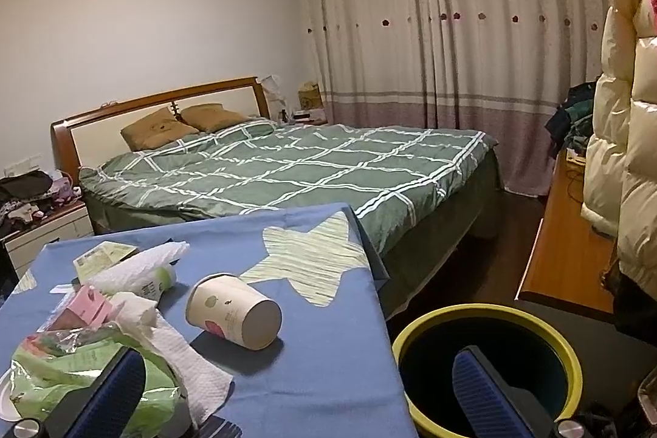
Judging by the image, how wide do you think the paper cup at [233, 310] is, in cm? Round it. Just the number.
6
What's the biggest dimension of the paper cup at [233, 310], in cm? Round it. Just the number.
10
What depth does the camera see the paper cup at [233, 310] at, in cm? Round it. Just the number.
35
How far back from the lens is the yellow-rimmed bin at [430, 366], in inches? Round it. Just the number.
18
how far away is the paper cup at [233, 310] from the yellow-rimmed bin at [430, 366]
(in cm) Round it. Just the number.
28
